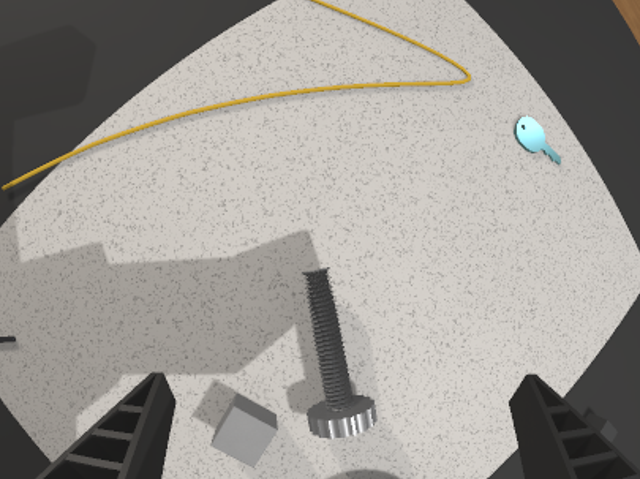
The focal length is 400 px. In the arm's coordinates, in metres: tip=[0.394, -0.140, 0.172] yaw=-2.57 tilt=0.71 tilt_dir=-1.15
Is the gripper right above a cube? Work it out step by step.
Cube: at (245, 430)
Going straight down, the gripper lands at: (306, 337)
Error right in the image ≈ -0.034 m
Error up in the image ≈ -0.047 m
Image right, in the arm's axes = (cos(yaw), sin(yaw)) = (cos(-2.57), sin(-2.57)) = (-0.841, -0.541)
Image up, in the arm's axes = (-sin(yaw), cos(yaw)) = (0.541, -0.841)
Move = error right × image right + error up × image up = -0.034 × (-0.841, -0.541) + (-0.047) × (0.541, -0.841) = (0.003, 0.058) m
Target = tip + move = (0.394, -0.140) + (0.003, 0.058) = (0.397, -0.082) m
Length of the move = √(0.003² + 0.058²) = 0.058 m
Lined up (within 0.02 m)? 0.058 ≥ 0.02, so no
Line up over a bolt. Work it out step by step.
Bolt: at (334, 369)
Going straight down, the gripper lands at: (306, 337)
Error right in the image ≈ 0.013 m
Error up in the image ≈ -0.013 m
Image right, in the arm's axes = (cos(yaw), sin(yaw)) = (cos(-2.57), sin(-2.57)) = (-0.841, -0.541)
Image up, in the arm's axes = (-sin(yaw), cos(yaw)) = (0.541, -0.841)
Move = error right × image right + error up × image up = 0.013 × (-0.841, -0.541) + (-0.013) × (0.541, -0.841) = (-0.018, 0.004) m
Target = tip + move = (0.394, -0.140) + (-0.018, 0.004) = (0.376, -0.136) m
Length of the move = √((-0.018)² + 0.004²) = 0.018 m
Lined up before the move (within 0.02 m)? 0.018 < 0.02, so yes
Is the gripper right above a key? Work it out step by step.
Key: at (533, 138)
Going straight down, the gripper lands at: (306, 337)
Error right in the image ≈ 0.161 m
Error up in the image ≈ 0.139 m
Image right, in the arm's axes = (cos(yaw), sin(yaw)) = (cos(-2.57), sin(-2.57)) = (-0.841, -0.541)
Image up, in the arm's axes = (-sin(yaw), cos(yaw)) = (0.541, -0.841)
Move = error right × image right + error up × image up = 0.161 × (-0.841, -0.541) + 0.139 × (0.541, -0.841) = (-0.060, -0.204) m
Target = tip + move = (0.394, -0.140) + (-0.060, -0.204) = (0.334, -0.344) m
Length of the move = √((-0.060)² + (-0.204)²) = 0.213 m
Lined up (within 0.02 m)? 0.213 ≥ 0.02, so no
